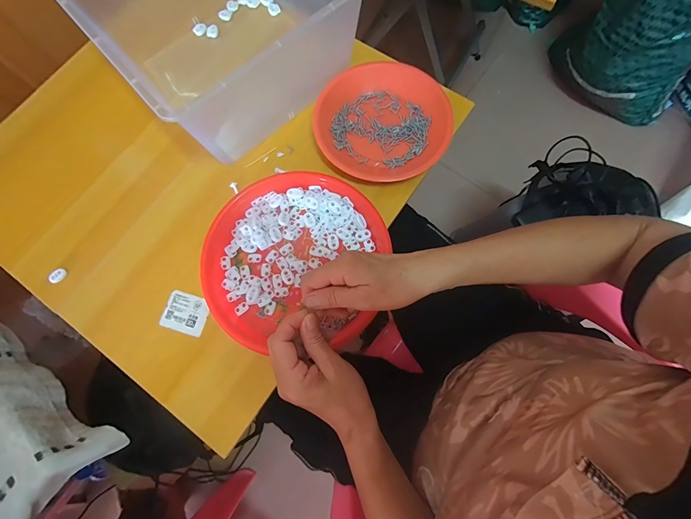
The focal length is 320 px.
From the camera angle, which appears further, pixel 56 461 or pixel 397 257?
pixel 56 461

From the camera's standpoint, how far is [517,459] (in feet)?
0.803

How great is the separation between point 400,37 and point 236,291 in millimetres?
856

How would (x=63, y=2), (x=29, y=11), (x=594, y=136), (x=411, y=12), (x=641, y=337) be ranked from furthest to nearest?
(x=594, y=136) > (x=411, y=12) > (x=29, y=11) > (x=63, y=2) > (x=641, y=337)

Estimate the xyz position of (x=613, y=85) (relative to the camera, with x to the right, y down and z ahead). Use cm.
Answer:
(76.1, -49.3, 90.3)

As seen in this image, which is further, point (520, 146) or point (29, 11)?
point (520, 146)

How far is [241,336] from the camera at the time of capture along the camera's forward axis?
1.274 feet

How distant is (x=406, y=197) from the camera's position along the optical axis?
45.8cm

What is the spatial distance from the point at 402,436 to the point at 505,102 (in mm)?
1067

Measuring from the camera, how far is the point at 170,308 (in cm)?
42.2

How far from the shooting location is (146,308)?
44.8cm

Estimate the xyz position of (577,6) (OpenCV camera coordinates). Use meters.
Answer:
(0.819, -0.892, 1.124)

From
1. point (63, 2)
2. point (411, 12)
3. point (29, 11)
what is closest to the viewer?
point (63, 2)

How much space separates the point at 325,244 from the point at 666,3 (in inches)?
37.67

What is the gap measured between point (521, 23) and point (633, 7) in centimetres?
38.9

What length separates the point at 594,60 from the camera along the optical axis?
2.872 ft

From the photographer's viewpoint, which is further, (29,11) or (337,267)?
(29,11)

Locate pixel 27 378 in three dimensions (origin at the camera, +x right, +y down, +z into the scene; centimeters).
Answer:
(-44.7, 16.7, 44.7)

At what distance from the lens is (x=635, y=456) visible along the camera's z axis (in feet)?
0.636

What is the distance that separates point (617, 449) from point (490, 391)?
0.136m

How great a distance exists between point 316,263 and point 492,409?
26.1 cm

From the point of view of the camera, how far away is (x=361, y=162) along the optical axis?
46.4cm

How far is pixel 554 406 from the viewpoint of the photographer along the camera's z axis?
0.255 meters
